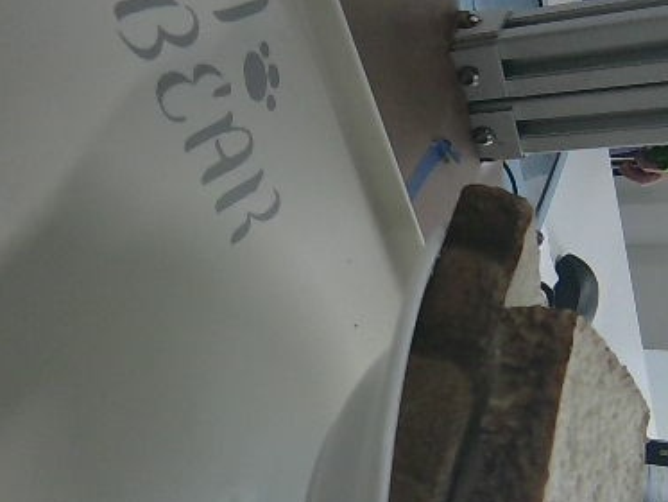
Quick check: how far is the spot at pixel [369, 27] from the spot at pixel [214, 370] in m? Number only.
0.152

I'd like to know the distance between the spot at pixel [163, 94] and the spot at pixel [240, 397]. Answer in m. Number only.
0.088

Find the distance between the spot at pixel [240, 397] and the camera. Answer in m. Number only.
0.239

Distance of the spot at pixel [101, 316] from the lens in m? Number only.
0.192

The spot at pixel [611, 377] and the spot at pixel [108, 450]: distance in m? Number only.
0.112

